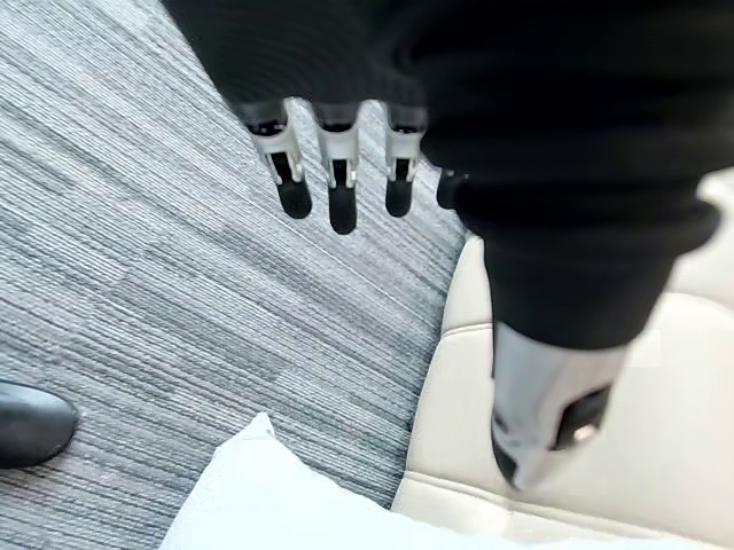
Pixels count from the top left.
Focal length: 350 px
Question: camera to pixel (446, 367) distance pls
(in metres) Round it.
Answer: I'd say 0.51 metres.

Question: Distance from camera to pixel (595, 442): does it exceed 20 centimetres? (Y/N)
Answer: Y

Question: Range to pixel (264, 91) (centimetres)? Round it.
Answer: 8 centimetres from the camera.

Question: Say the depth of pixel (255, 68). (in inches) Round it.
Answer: About 3 inches from the camera.

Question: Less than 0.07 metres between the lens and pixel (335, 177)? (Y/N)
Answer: N

